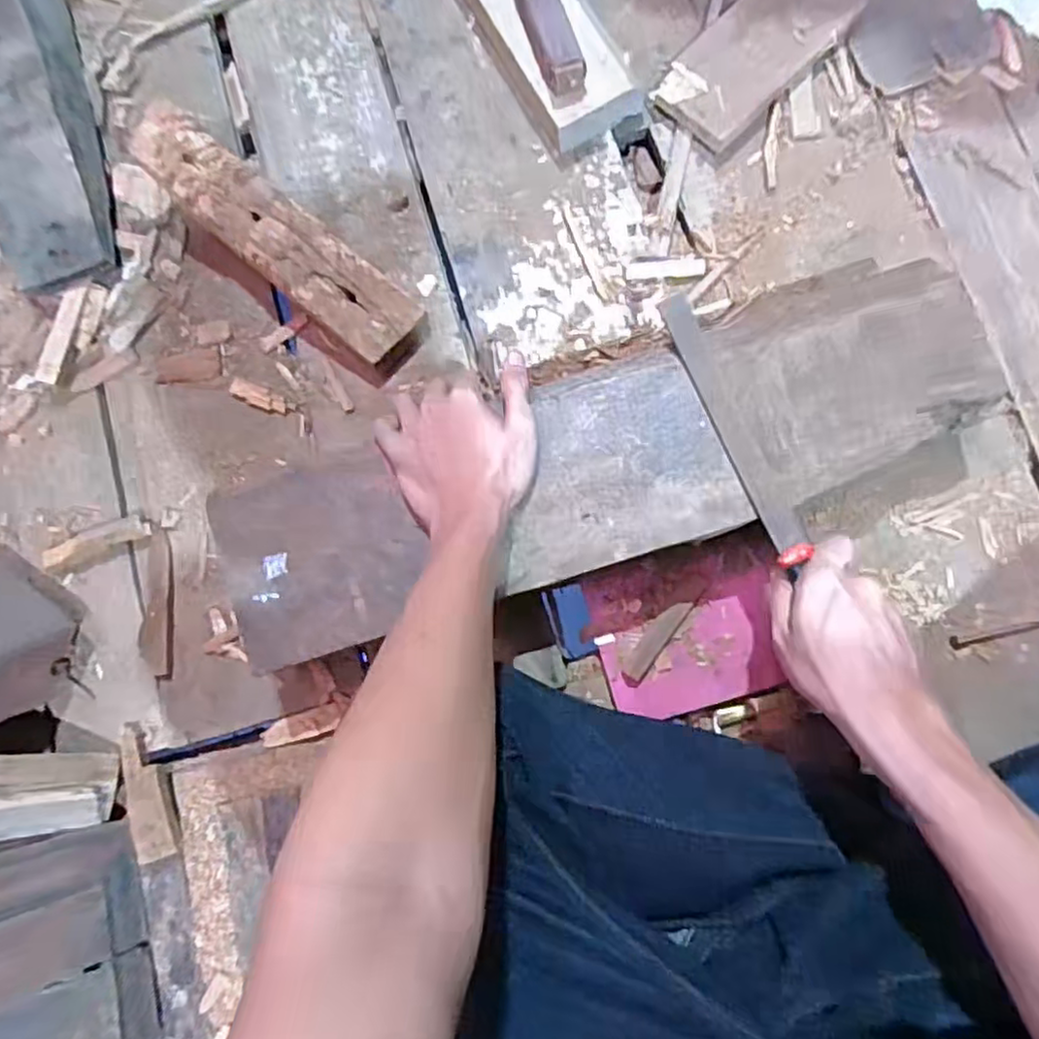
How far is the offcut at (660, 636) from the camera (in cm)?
53.7
